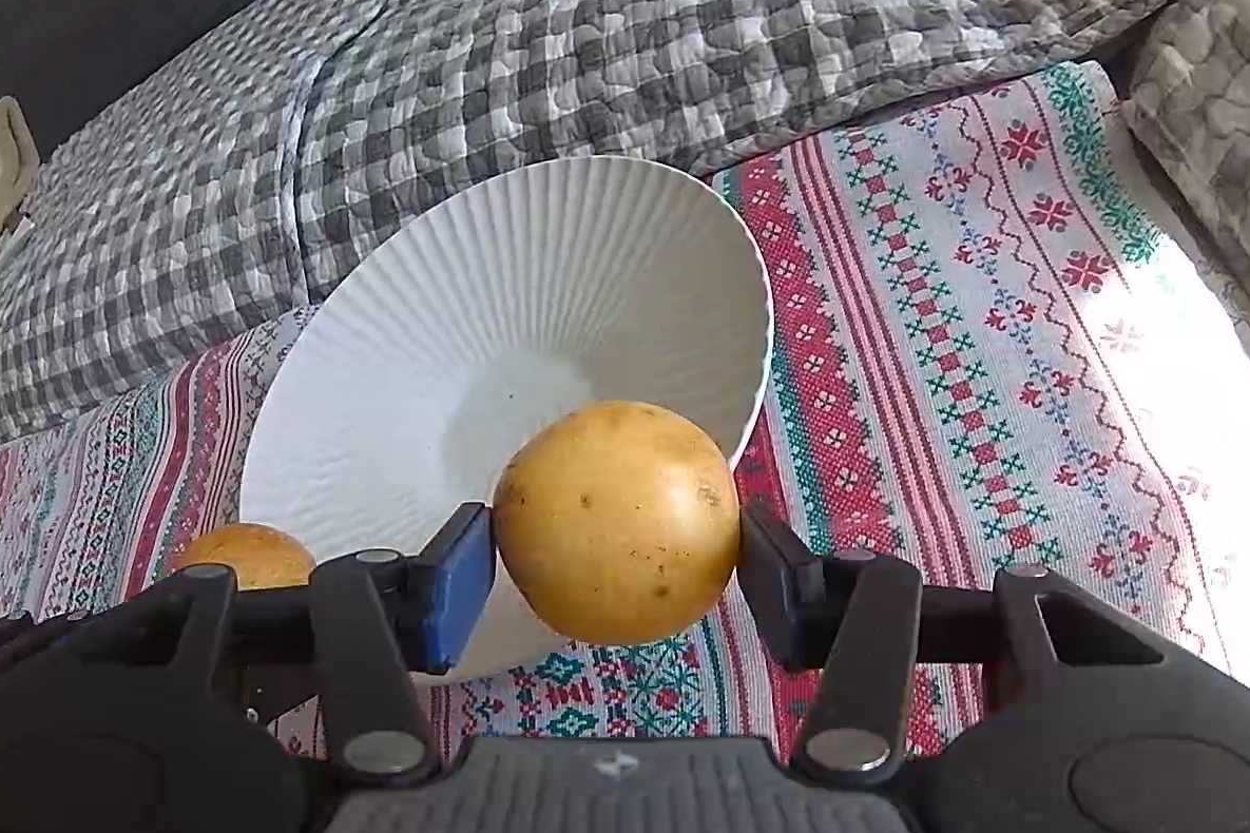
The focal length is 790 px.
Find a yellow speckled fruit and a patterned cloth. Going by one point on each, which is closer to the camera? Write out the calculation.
Yellow speckled fruit: at (617, 506), depth ~ 12.2 cm
Patterned cloth: at (1010, 368), depth ~ 21.8 cm
Compare the depths: 12.2 < 21.8
Answer: yellow speckled fruit
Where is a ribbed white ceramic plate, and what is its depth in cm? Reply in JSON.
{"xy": [558, 287], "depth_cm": 30.6}
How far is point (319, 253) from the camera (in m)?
0.394
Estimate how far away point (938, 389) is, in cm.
22.6
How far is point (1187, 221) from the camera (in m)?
0.218
